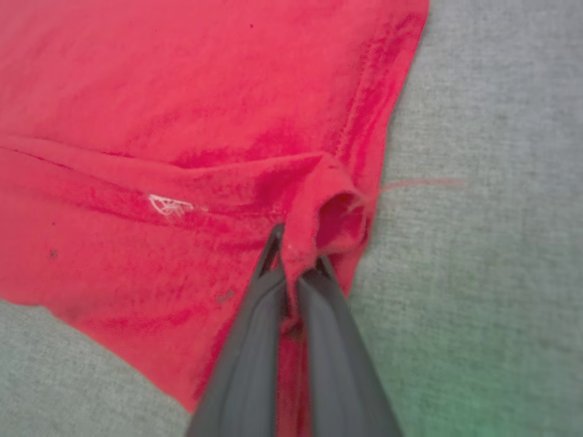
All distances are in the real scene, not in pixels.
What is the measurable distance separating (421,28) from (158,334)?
0.150 meters

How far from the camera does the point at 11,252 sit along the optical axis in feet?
0.429

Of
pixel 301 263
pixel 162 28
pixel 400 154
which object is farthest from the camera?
pixel 162 28

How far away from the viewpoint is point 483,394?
7.9 centimetres

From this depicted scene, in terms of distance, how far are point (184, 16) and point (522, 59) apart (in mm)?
155

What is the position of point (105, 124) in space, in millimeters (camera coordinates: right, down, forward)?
(-87, -44, 137)

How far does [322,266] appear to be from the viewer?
8.3cm

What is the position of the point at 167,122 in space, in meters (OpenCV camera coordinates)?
(-0.053, -0.042, 0.127)

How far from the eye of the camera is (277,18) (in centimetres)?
13.2

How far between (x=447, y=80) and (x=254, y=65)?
0.077 meters

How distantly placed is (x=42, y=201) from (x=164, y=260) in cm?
7.6

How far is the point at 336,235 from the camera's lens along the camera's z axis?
0.303 ft

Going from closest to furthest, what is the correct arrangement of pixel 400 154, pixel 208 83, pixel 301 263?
pixel 301 263, pixel 400 154, pixel 208 83

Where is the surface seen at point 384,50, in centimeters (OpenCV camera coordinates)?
(3.5, -6.4, 11.1)

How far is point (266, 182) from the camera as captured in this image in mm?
101

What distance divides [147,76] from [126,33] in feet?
0.146

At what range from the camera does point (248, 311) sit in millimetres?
69

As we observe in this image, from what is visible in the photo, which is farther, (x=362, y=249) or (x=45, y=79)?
(x=45, y=79)

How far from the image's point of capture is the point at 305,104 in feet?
0.365

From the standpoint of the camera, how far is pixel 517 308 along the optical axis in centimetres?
8.2

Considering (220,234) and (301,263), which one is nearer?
(301,263)

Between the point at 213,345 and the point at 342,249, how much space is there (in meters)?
0.053
